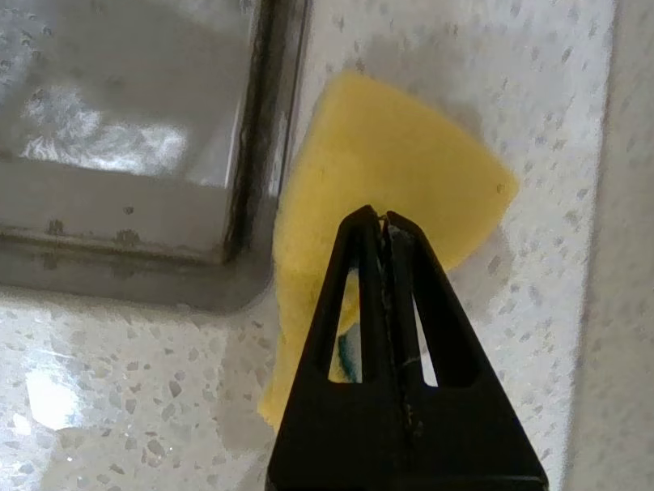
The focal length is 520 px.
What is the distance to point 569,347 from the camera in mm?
160

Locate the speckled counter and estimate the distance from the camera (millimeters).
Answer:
(53, 410), 134 millimeters

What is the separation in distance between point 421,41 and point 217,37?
2.43 inches

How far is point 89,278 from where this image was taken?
5.78 inches

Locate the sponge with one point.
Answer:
(378,167)

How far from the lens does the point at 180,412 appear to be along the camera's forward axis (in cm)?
13.9

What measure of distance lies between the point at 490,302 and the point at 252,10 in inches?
4.41

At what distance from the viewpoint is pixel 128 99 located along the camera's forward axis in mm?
149

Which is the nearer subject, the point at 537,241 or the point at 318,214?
the point at 318,214

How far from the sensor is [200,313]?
0.474ft

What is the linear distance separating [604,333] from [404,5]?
0.12 metres

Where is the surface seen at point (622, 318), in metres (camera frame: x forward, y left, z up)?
(0.147, -0.085, -0.021)

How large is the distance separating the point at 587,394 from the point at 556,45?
4.34 inches

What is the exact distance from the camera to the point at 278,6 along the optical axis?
6.06 inches

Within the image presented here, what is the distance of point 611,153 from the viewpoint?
0.527 feet

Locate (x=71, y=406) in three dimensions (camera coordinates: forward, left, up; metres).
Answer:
(0.135, 0.066, -0.041)

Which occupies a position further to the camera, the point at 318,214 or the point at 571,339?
the point at 571,339

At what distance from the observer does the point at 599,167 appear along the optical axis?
0.16m
